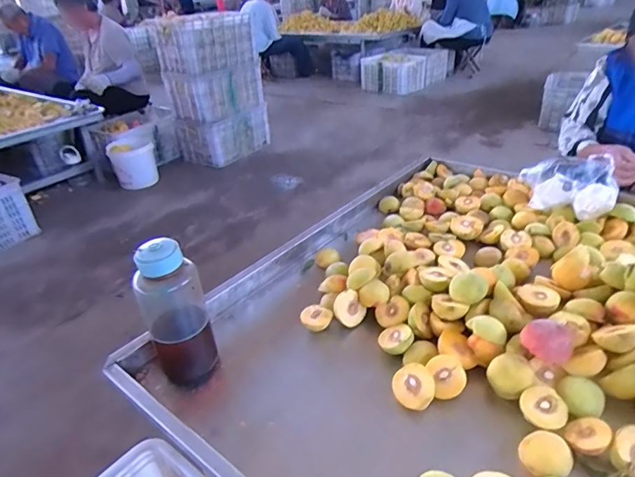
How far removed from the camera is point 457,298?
75.3cm

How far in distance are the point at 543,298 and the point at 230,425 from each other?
549 mm

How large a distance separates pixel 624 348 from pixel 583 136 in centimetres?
83.3

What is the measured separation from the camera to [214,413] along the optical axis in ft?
2.285

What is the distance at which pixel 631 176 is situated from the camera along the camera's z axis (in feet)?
3.349

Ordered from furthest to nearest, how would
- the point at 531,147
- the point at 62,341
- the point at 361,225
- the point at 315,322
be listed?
the point at 531,147 > the point at 62,341 > the point at 361,225 > the point at 315,322

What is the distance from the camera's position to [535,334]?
647mm

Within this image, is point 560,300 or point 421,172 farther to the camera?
point 421,172

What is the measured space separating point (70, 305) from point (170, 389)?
3.294 feet

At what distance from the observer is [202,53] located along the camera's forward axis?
2.247 meters

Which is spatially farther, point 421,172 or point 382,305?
point 421,172

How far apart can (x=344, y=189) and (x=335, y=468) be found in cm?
174.6

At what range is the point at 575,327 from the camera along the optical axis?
2.197 ft

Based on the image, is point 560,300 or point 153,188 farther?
point 153,188

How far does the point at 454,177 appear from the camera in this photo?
4.081ft

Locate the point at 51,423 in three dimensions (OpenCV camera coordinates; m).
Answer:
(-0.716, 0.496, 1.202)

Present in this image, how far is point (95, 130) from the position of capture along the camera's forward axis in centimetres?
234.5

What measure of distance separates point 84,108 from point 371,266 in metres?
1.897

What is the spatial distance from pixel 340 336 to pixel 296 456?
22.0 cm

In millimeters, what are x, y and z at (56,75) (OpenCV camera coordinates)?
(-1352, -848, 2318)

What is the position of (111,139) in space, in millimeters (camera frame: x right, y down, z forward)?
(-1125, -543, 2436)

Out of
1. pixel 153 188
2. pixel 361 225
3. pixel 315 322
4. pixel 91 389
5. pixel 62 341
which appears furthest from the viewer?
pixel 153 188

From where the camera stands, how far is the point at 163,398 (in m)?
0.740
